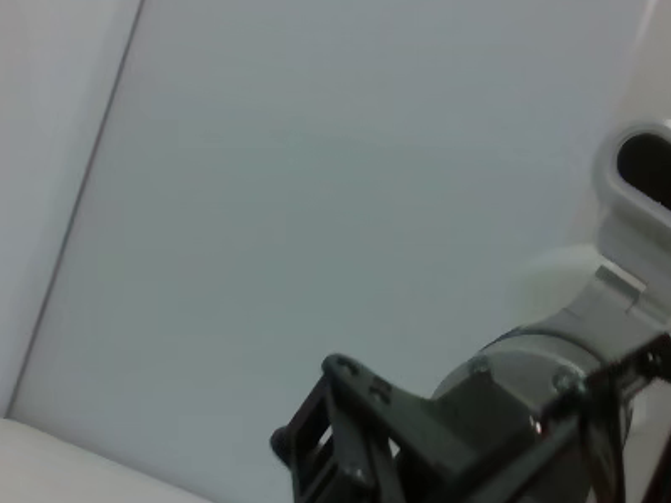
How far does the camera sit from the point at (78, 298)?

approximately 86.7 centimetres

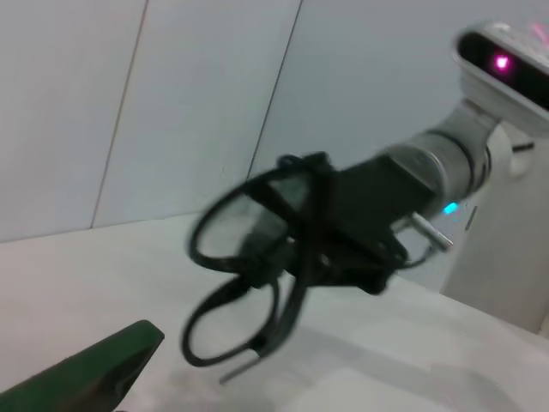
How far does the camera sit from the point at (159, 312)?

approximately 49.6 centimetres

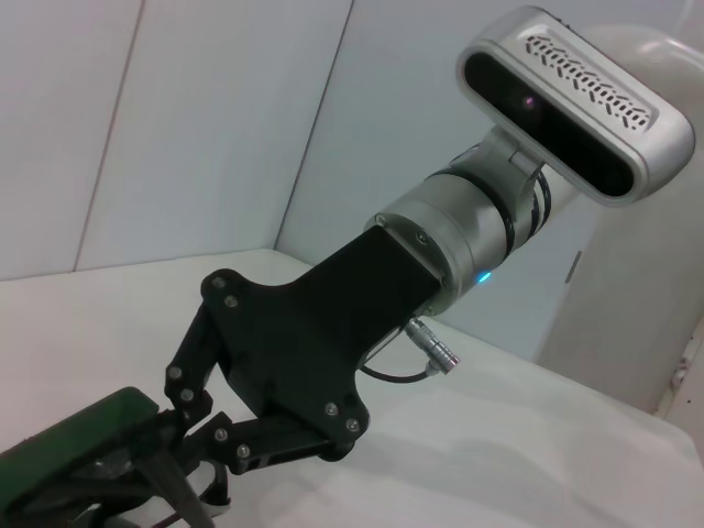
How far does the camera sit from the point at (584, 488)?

approximately 54.5 centimetres

